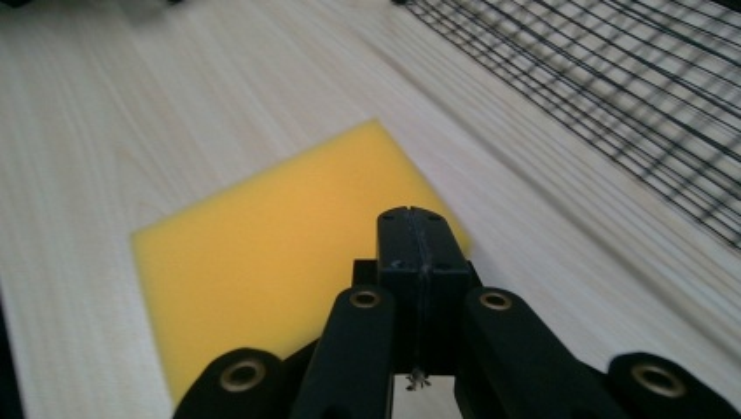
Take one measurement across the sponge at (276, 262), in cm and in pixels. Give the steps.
Real size ≈ 13.2 cm
Endpoints: (152, 322), (431, 189)
Size in the image = √((431 - 152)² + (322 - 189)²) = 309 px
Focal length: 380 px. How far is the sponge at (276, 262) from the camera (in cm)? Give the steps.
Depth = focal length × real size / size in the image = 380 × 13.2 / 309 = 16.2 cm
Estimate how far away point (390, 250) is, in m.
0.083
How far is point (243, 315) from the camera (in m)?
0.146
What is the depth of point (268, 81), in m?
0.222
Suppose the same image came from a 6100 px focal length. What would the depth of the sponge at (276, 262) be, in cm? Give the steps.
Depth = focal length × real size / size in the image = 6100 × 13.2 / 309 = 260.6 cm
